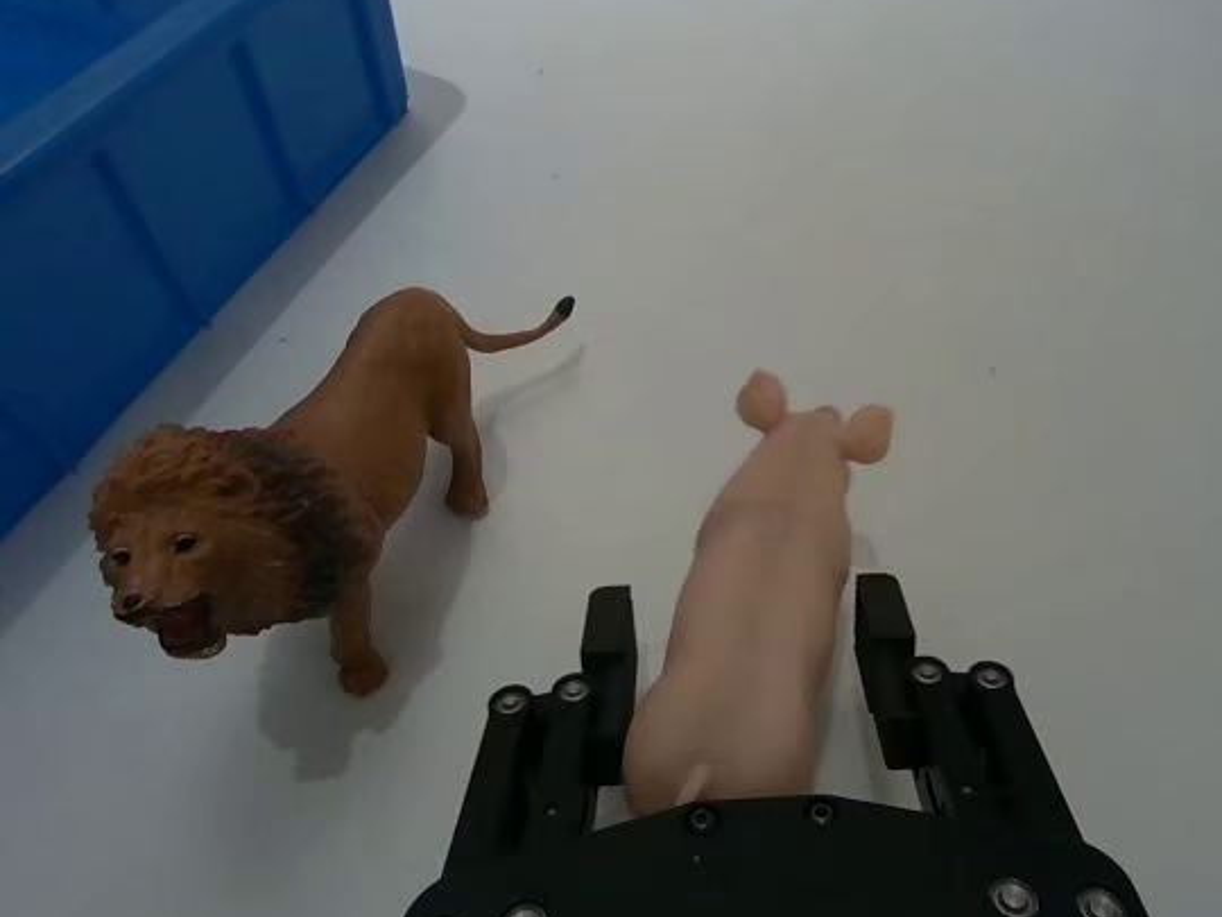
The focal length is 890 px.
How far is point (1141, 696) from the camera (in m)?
0.185
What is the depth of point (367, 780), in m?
0.162
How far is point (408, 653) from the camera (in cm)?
17.7
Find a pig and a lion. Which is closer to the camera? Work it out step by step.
Pig: pixel (770, 546), depth ≈ 15.8 cm
Lion: pixel (320, 478), depth ≈ 13.8 cm
Compare the depths: 13.8 < 15.8
Answer: lion
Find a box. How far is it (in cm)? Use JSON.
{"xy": [207, 69], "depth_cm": 19.6}
